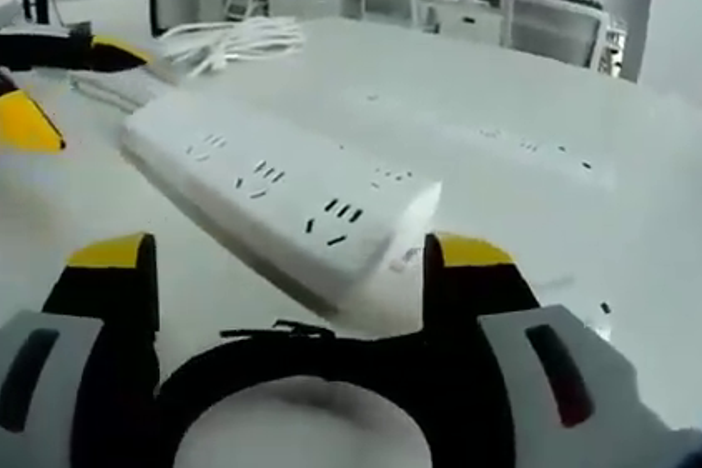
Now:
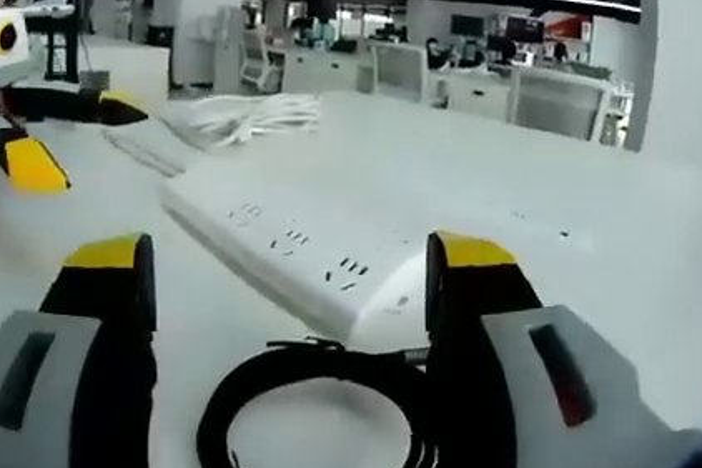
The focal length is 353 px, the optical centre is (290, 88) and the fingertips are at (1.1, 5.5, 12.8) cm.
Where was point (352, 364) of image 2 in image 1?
[342, 356]
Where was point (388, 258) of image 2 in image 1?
[386, 200]
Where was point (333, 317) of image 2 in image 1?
[317, 277]
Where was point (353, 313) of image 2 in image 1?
[343, 272]
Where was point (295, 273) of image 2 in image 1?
[268, 221]
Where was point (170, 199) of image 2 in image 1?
[126, 135]
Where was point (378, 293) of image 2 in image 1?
[375, 246]
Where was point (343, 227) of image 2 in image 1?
[327, 162]
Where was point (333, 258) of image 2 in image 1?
[316, 202]
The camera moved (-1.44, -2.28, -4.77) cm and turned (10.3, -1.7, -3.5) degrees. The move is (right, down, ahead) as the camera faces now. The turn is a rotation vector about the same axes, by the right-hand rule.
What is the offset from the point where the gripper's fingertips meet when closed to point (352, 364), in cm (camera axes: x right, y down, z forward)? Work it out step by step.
Match in image 1: (342, 356)
Lens distortion: too large to triangulate
Depth by eye ≈ 12.0 cm
Right of the camera ≈ 2.8 cm
Down from the camera ≈ 12.4 cm
From the fingertips = (right, down, depth) - fingertips = (2.8, 12.4, 12.0) - (1.1, 5.5, 12.8) = (1.7, 6.9, -0.8) cm
Would the fingertips close on that exact spot? no
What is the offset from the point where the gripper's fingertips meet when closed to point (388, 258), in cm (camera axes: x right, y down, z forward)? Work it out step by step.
Match in image 1: (386, 200)
Lens distortion: too large to triangulate
Depth by eye ≈ 19.8 cm
Right of the camera ≈ 6.2 cm
Down from the camera ≈ 10.8 cm
From the fingertips = (right, down, depth) - fingertips = (6.2, 10.8, 19.8) - (1.1, 5.5, 12.8) = (5.1, 5.3, 7.0) cm
Would the fingertips close on that exact spot? no
